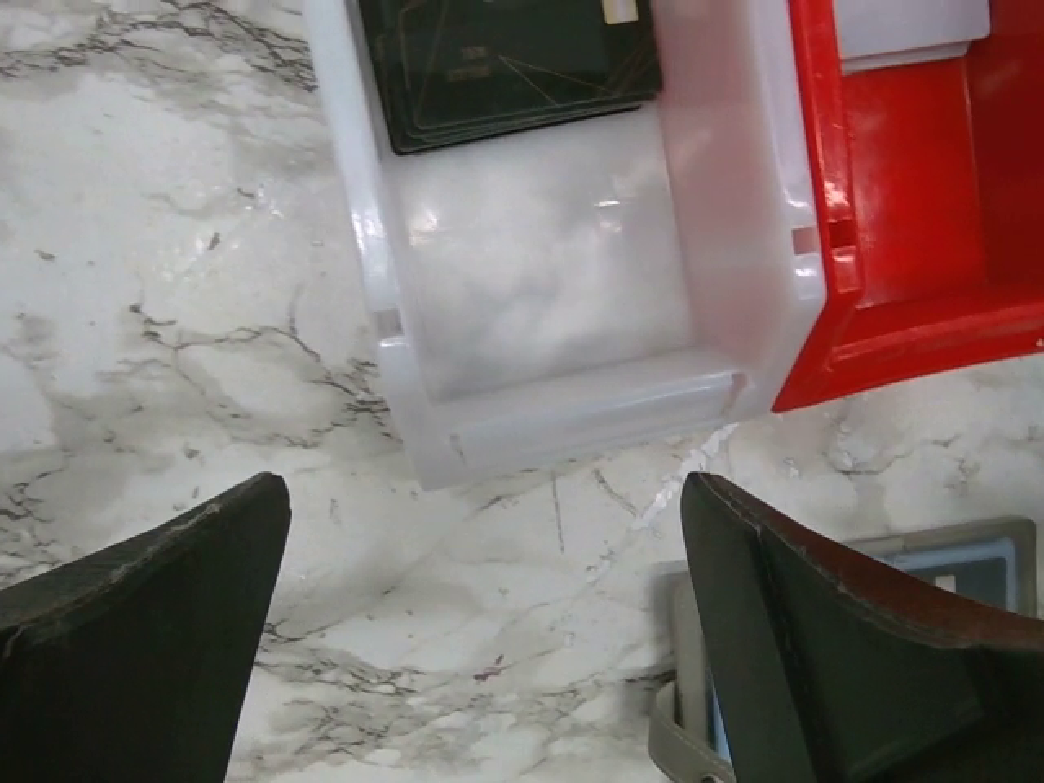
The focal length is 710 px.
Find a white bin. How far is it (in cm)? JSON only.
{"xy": [589, 252], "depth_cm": 25.7}
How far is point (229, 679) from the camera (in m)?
0.12
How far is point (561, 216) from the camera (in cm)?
25.4
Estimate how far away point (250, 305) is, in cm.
24.7
